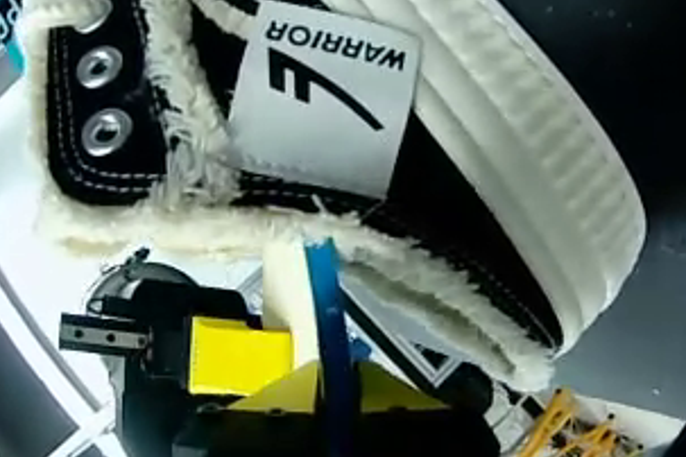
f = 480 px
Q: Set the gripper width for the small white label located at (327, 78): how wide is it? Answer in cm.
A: roughly 4 centimetres
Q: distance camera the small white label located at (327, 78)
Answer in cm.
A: roughly 9 centimetres
